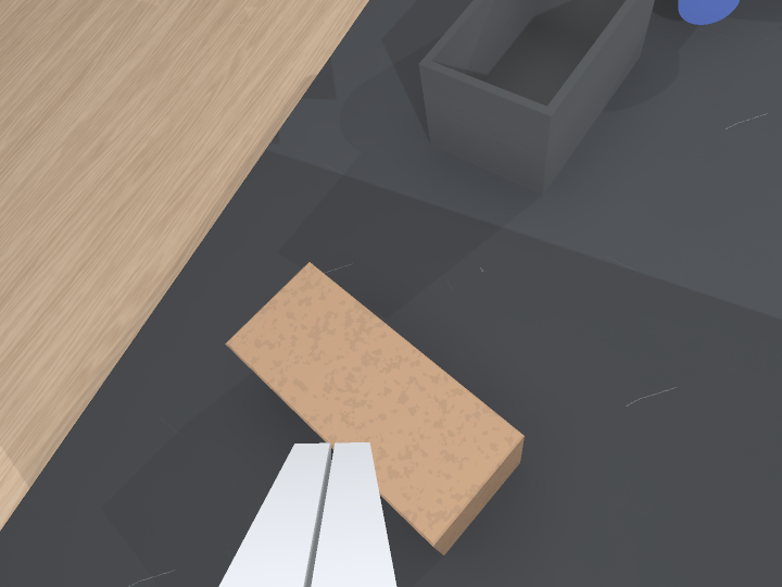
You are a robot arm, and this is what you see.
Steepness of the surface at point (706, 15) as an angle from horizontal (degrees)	90
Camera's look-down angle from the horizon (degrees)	62
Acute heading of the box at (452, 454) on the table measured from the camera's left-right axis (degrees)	43
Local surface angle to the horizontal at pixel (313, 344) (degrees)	0
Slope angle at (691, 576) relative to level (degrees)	0
